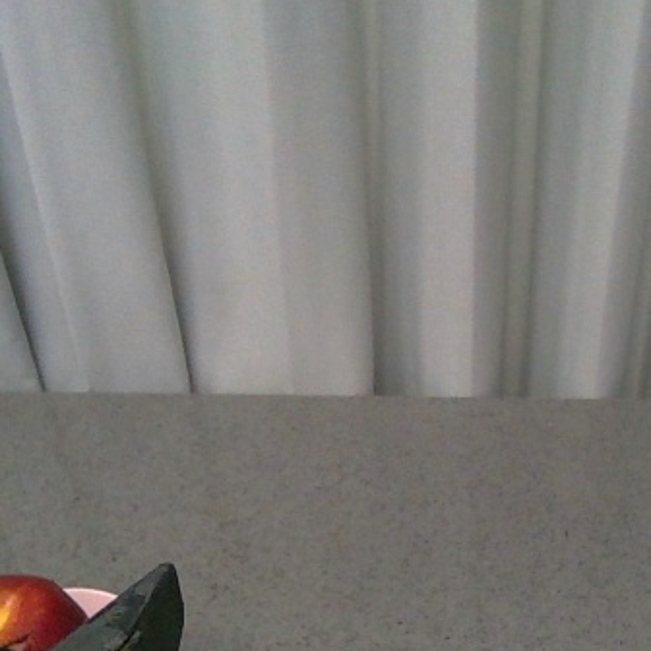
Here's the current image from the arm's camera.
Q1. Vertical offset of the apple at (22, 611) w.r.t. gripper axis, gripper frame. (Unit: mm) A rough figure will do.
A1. Down: 201 mm

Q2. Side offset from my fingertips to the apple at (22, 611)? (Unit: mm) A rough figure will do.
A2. Left: 201 mm

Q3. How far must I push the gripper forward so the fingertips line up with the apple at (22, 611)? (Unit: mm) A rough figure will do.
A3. Approximately 197 mm

